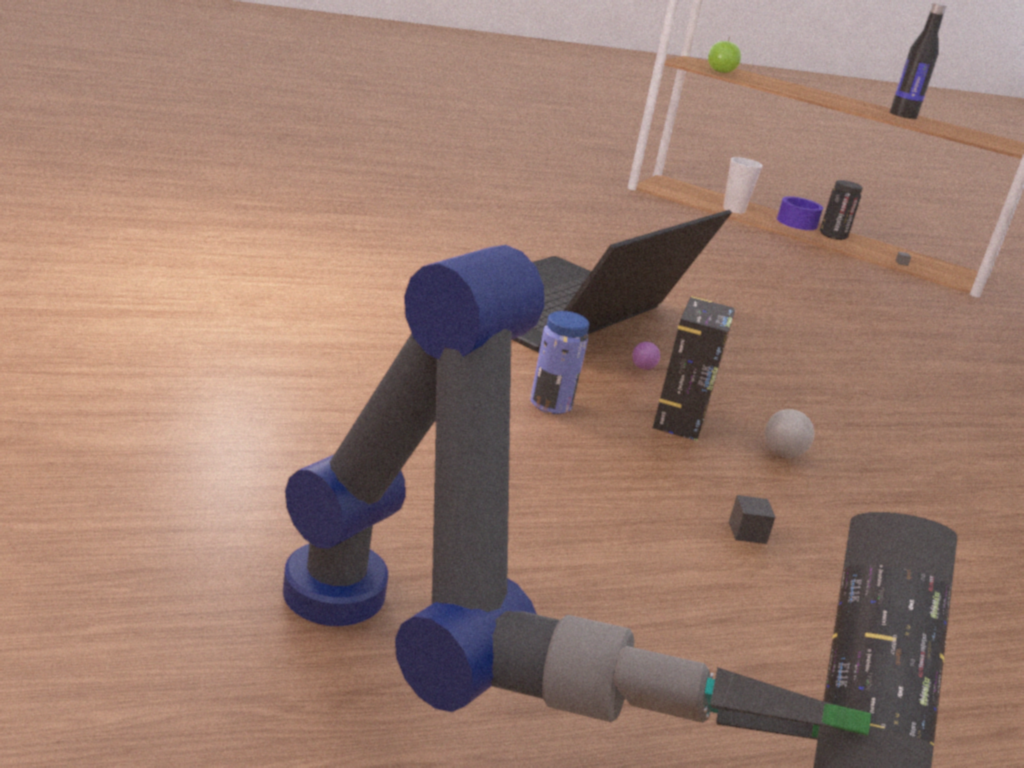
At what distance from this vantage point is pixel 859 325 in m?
2.03

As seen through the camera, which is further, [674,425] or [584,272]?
[584,272]

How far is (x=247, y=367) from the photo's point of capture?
58.65 inches

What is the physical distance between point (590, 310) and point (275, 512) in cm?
67.1

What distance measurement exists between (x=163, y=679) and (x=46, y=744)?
111 mm

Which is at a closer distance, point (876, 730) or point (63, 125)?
point (876, 730)

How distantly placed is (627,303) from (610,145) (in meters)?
1.24

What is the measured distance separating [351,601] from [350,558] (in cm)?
4.1

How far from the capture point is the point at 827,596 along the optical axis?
4.063 ft

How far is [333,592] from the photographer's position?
3.430 ft

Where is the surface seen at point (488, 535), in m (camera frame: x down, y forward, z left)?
(0.115, 0.834, 0.018)

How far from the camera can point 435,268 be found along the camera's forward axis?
2.751ft

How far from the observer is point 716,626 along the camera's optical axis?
3.791 feet

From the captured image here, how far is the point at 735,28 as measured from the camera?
14.721ft

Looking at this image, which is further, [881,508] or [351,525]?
[881,508]

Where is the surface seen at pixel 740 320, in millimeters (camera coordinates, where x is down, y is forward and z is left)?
(-113, 1953, -406)

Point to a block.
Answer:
(751, 519)

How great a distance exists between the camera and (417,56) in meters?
3.56
